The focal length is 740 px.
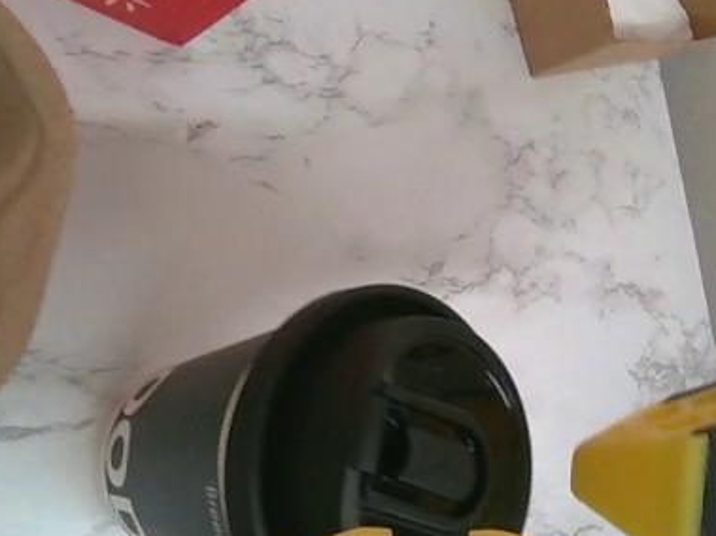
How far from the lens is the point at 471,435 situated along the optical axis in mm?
171

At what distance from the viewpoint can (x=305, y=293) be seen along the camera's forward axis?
0.304 meters

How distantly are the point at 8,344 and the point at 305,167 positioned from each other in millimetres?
180

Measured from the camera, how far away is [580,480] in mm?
187

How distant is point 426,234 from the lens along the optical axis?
1.172 feet

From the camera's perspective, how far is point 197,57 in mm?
289

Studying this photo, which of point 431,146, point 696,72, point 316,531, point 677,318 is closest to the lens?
point 316,531

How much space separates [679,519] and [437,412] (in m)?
0.062

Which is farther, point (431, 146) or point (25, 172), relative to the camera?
point (431, 146)

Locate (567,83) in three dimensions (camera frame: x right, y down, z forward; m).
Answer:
(0.133, -0.116, 0.468)

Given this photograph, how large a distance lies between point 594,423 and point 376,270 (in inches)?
7.48

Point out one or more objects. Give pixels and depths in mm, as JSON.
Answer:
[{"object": "round black lid", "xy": [392, 453], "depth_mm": 153}]

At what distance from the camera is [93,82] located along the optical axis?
0.260 metres

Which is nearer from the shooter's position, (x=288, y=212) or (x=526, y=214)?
(x=288, y=212)

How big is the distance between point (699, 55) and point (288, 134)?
441 mm

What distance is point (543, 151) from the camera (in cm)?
43.8

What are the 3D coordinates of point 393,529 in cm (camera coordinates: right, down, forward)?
(0.8, 5.5, 15.2)

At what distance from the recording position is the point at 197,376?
196 millimetres
